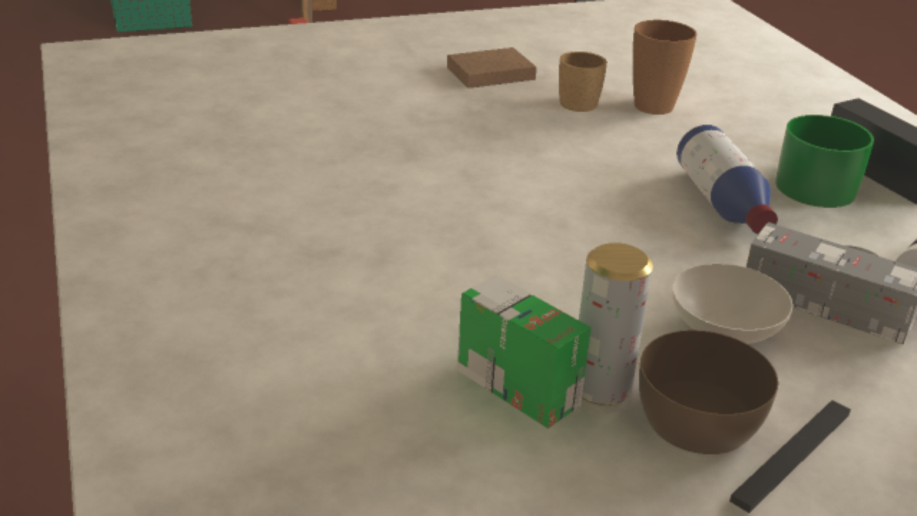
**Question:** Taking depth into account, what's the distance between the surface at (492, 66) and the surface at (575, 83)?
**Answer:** 14.3 centimetres

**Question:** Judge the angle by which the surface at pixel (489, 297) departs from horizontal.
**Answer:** 1 deg

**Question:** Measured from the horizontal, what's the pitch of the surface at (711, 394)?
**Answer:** 0 deg

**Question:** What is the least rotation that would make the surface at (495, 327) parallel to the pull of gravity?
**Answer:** 0 deg

